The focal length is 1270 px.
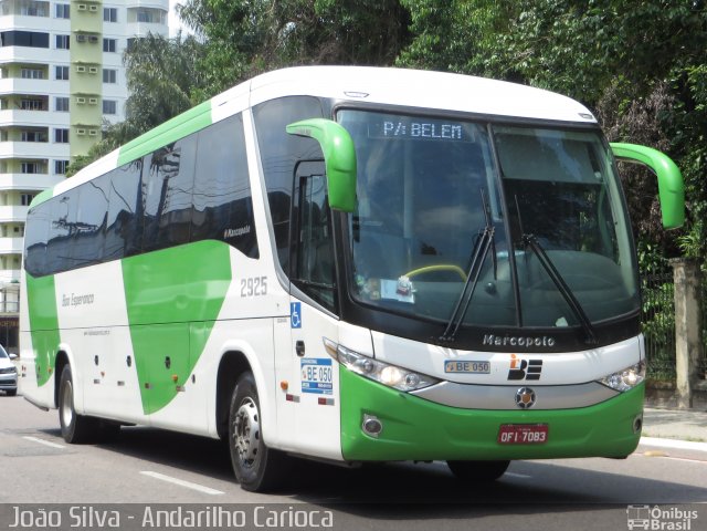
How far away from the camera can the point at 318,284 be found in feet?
31.7

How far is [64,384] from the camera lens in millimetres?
17297

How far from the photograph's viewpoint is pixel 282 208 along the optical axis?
1032cm

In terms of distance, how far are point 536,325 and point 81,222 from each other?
8973 millimetres

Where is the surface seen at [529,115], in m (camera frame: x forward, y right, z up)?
(10.23, 1.42, 1.21)

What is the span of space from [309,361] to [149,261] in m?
4.43

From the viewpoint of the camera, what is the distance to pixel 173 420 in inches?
504

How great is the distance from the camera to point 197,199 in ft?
40.6

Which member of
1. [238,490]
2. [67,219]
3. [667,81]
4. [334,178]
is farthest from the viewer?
[667,81]

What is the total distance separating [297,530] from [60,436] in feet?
32.9

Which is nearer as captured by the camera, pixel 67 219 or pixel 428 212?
pixel 428 212

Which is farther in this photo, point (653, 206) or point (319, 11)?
point (319, 11)

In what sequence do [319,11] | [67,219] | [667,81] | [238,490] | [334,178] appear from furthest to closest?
[319,11], [667,81], [67,219], [238,490], [334,178]

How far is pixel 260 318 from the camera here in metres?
10.6

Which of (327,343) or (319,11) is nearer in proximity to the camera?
(327,343)

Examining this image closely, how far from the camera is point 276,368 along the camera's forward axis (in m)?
10.3

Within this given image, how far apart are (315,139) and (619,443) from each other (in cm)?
329

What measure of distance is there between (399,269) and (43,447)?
8.15 metres

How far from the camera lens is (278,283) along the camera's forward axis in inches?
404

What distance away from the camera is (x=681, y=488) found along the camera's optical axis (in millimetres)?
11422

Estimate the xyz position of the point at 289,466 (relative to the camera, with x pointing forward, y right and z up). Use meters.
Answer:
(10.55, -0.53, -1.66)

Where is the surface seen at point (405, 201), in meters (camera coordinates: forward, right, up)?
(9.53, 0.39, 0.48)

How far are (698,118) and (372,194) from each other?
12096 millimetres
